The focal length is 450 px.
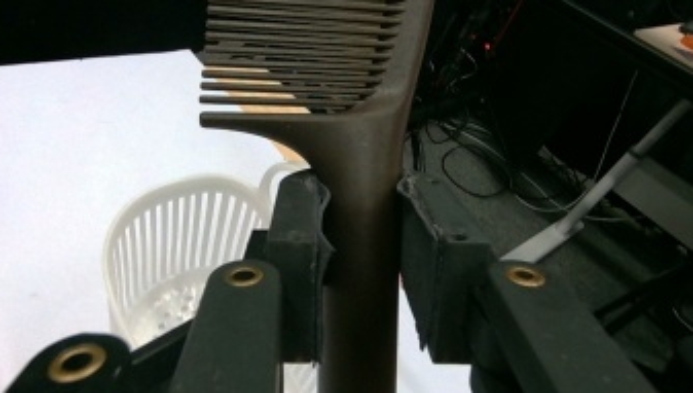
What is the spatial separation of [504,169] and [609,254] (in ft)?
1.465

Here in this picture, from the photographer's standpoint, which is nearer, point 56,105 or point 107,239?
point 107,239

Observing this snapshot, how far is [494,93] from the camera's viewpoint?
69.27 inches

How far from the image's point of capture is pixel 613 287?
147.1cm

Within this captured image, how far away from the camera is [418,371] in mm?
315

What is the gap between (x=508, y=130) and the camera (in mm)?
1651

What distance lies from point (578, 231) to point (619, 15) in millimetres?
707

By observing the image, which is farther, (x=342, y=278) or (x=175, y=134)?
(x=175, y=134)

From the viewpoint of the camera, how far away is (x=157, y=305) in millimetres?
280

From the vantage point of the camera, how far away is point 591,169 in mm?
1622

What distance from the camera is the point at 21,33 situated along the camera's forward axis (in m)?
0.610

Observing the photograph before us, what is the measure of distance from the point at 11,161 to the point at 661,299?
1072mm

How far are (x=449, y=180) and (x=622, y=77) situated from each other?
625mm

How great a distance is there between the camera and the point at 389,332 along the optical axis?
9.3 cm

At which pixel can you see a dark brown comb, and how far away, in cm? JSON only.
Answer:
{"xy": [340, 89], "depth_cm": 8.8}

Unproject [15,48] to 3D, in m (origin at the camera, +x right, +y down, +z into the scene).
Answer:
(-0.484, -0.216, 0.615)

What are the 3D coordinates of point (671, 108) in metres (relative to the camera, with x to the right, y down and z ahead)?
(0.869, -0.238, 1.232)

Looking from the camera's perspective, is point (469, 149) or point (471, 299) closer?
point (471, 299)
